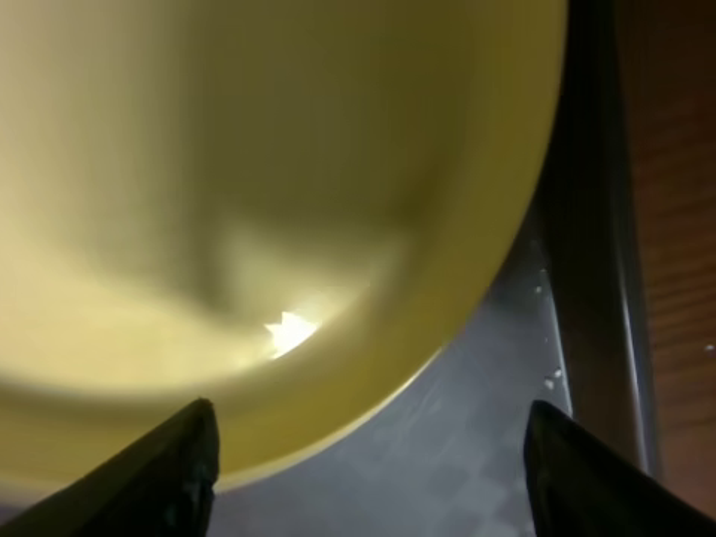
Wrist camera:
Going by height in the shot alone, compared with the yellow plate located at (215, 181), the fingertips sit lower.
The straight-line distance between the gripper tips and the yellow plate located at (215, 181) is 6.5 centimeters.
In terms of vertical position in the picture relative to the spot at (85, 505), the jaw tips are further up.
